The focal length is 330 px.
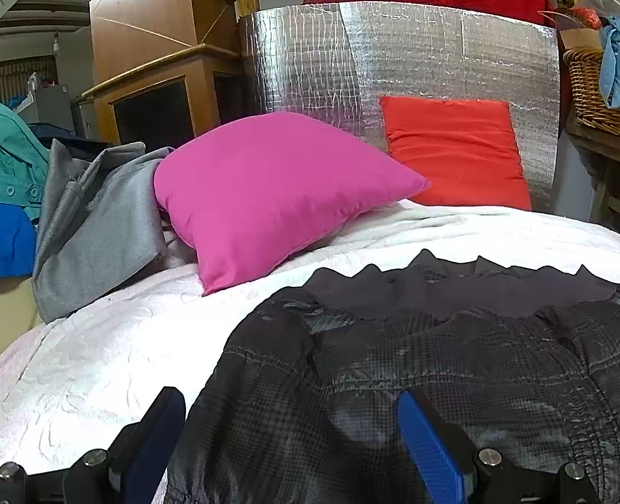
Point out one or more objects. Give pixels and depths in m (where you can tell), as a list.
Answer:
- dark checked jacket (438, 397)
- white bedspread (88, 365): 0.321 m
- red pillow (454, 152): 0.797 m
- pink pillow (274, 189): 0.464 m
- silver foil panel (396, 56): 0.855 m

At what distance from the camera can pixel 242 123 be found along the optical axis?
588mm

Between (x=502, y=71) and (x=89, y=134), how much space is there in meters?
4.807

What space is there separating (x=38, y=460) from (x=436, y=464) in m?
0.359

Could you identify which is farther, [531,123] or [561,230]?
[531,123]

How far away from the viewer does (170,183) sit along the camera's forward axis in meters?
0.520

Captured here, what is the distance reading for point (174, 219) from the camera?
0.499 metres

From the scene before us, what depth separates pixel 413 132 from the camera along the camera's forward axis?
0.857 metres

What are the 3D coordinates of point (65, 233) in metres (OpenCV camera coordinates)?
(-0.447, -0.053, 0.479)

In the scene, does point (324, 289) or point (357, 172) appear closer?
point (324, 289)

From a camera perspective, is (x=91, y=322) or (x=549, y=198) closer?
(x=91, y=322)

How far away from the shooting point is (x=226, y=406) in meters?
0.187

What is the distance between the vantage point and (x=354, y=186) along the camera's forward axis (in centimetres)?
48.8

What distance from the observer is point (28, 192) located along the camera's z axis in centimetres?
44.6

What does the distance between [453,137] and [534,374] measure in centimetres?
79.8

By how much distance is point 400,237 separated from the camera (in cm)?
53.9

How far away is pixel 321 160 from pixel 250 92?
63.5 cm

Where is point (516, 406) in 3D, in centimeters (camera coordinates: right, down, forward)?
(12.7, 8.6, 15.1)
